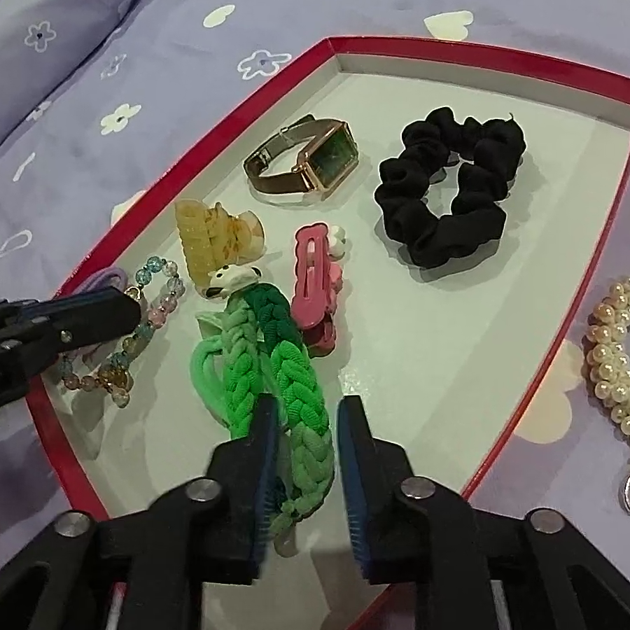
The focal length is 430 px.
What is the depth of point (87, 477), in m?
0.158
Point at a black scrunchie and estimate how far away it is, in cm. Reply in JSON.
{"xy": [492, 145], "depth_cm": 15.4}
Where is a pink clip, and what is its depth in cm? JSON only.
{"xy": [317, 274], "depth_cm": 16.7}
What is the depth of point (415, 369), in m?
0.141
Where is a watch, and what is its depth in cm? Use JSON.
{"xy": [328, 157], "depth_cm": 20.1}
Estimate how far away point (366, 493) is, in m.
0.079
